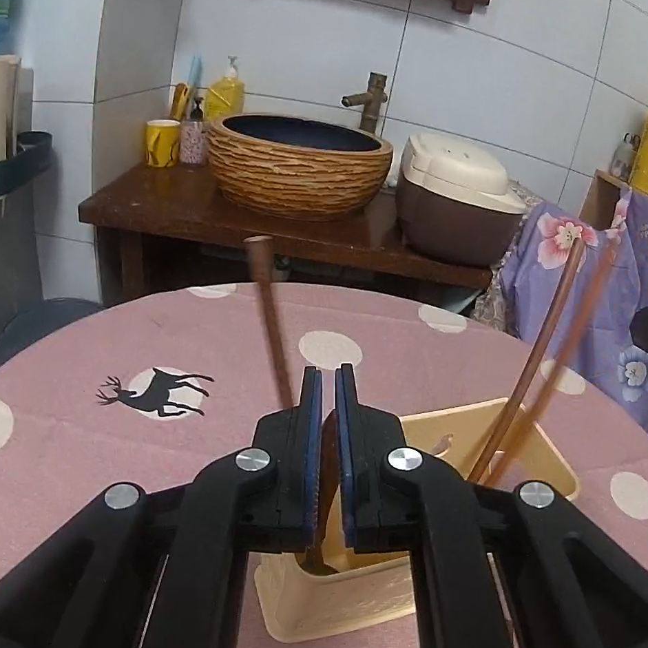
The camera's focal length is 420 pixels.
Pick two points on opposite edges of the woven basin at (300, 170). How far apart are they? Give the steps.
True size ~ 34.3 cm
Opposite edges: (206, 153), (383, 183)
Size in pixels = sqrt((383 - 206)**2 + (183 - 153)**2) = 180 px
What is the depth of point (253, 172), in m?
0.711
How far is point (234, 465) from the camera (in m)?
0.073
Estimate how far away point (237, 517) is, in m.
0.063
